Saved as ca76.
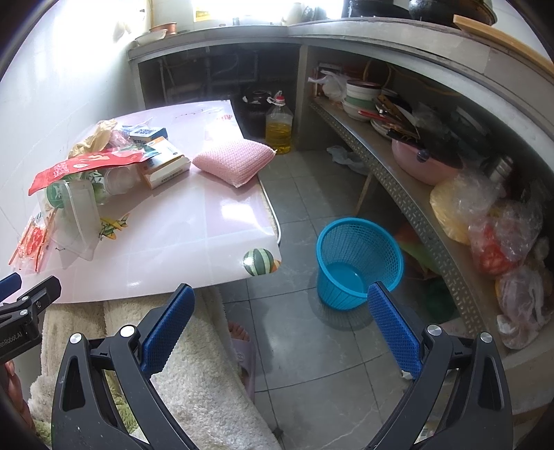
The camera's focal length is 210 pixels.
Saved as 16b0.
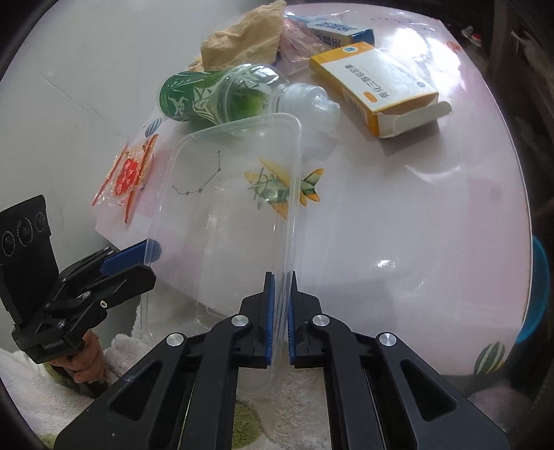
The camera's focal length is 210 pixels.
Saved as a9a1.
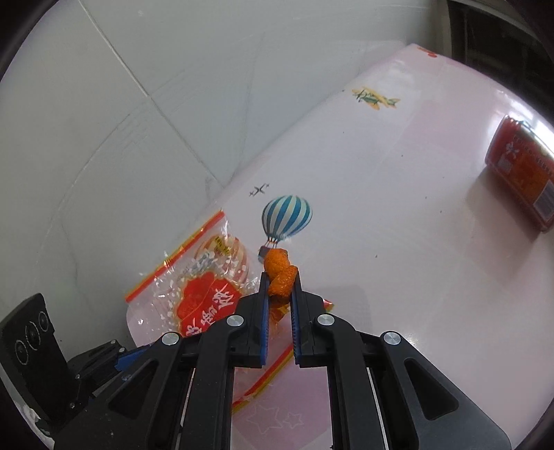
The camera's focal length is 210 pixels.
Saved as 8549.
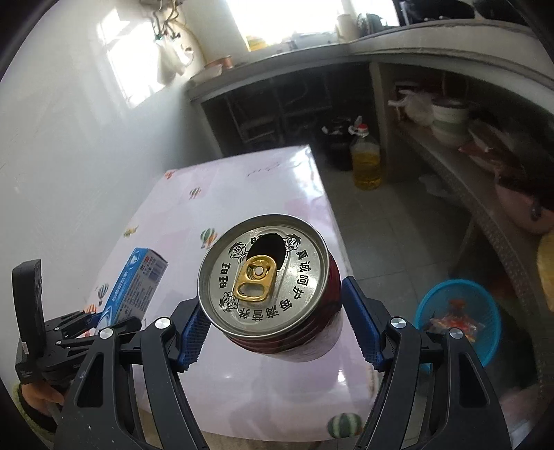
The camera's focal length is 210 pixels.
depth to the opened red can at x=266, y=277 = 9cm
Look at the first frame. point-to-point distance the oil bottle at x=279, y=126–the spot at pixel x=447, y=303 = 118cm
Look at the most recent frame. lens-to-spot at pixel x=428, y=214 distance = 83cm
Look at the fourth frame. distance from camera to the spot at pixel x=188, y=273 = 30cm
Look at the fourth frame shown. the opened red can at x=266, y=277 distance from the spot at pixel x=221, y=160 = 61cm
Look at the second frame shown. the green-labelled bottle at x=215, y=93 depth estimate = 15cm
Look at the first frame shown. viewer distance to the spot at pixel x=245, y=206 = 26cm
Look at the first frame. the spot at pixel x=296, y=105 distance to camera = 112cm
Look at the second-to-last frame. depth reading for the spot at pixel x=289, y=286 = 10cm
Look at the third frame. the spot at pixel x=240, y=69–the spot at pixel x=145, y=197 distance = 20cm
